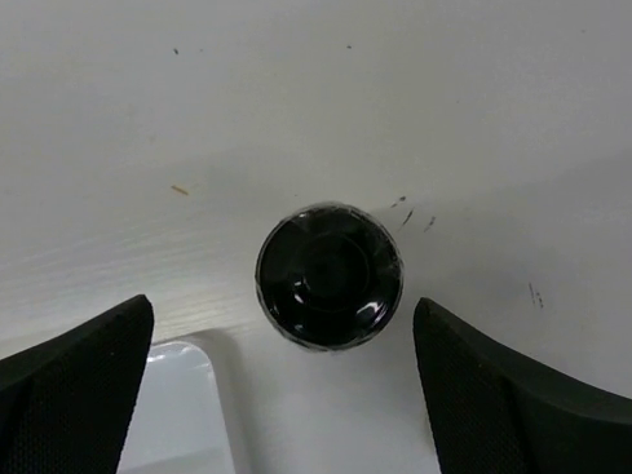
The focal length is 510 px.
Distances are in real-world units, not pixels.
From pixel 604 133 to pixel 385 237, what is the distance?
0.202m

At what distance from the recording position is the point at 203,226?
1.006 ft

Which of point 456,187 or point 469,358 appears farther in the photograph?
point 456,187

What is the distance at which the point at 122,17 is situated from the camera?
1.061ft

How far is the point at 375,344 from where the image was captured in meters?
0.299

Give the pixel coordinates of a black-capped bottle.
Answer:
(328,277)

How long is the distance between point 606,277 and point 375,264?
7.57 inches

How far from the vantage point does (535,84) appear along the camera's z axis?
1.053 ft

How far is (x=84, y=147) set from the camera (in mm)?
312

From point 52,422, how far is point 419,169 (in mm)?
259

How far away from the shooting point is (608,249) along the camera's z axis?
1.011ft

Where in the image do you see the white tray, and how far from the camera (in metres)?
(189, 384), 0.293 metres

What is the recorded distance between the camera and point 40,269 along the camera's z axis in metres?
0.302

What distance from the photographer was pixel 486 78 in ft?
1.053

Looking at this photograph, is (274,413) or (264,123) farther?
(264,123)

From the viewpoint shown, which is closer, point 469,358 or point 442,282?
point 469,358

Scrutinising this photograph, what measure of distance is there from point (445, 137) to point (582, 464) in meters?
0.274

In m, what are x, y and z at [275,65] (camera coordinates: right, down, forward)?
(-0.025, -0.108, 0.320)

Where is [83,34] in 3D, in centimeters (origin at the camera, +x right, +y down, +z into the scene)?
(-15.0, -13.1, 32.2)
